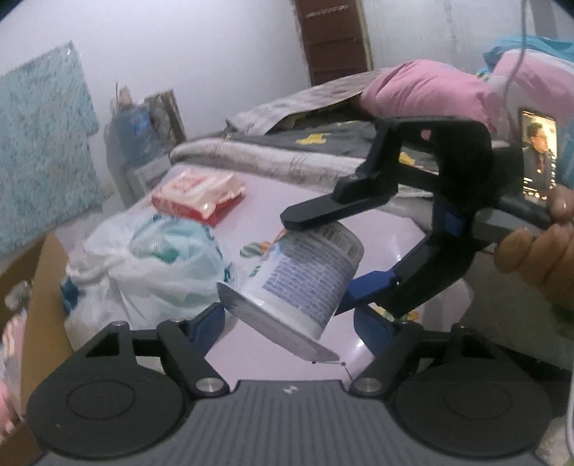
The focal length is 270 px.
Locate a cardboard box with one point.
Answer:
(43, 287)

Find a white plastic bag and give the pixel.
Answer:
(154, 266)

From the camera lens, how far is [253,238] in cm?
37.8

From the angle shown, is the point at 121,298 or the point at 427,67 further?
the point at 427,67

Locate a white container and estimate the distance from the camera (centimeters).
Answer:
[304, 276], 11.7 centimeters

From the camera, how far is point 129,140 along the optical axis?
139.8 centimetres

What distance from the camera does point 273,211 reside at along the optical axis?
41.7 cm

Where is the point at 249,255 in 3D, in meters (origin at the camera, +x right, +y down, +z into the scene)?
(-0.053, 0.014, 0.350)

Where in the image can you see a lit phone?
(538, 153)

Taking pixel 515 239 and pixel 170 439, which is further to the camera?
pixel 515 239

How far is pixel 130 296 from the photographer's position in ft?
0.703

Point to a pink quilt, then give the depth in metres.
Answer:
[423,89], 0.415 metres

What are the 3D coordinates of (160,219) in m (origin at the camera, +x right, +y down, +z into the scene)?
(-0.157, -0.031, 0.299)

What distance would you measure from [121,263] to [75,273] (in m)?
0.072

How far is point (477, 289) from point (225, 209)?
1.355 feet

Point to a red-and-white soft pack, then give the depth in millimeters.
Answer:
(200,193), 436 millimeters

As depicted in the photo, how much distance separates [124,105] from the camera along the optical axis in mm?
1287

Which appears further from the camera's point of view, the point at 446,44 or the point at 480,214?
the point at 446,44

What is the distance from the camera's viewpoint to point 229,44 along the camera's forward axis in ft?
5.875

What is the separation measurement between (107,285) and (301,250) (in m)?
0.205

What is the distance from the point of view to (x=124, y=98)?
1262mm

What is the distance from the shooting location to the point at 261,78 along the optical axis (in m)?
2.159
